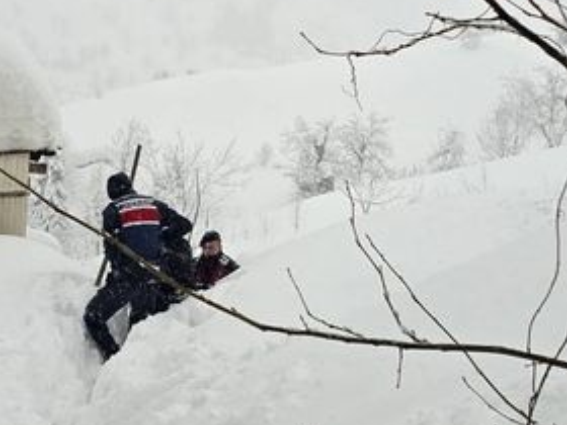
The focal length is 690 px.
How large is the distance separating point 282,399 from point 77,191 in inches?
1007

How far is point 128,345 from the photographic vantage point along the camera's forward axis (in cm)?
587

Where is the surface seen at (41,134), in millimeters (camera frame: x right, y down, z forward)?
(-3016, -976, 8487)

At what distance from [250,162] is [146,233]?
46.4 m

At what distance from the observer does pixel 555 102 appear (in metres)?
36.3

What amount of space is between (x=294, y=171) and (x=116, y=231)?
1133 inches

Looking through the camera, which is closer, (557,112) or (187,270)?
(187,270)

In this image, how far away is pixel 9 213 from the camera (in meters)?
8.76

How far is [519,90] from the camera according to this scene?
44.6 metres

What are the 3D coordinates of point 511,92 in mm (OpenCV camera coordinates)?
(15122, -8047, 45606)

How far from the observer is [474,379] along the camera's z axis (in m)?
3.48

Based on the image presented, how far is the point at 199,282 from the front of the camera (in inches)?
313

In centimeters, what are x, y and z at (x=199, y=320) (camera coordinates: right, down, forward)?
(-73, 93, 596)

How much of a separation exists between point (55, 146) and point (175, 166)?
24195mm

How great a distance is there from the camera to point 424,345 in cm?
125

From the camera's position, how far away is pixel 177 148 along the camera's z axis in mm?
34931

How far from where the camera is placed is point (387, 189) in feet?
82.3

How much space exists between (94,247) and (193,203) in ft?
17.7

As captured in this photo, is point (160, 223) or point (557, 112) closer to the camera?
point (160, 223)

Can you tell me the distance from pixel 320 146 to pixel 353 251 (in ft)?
90.1
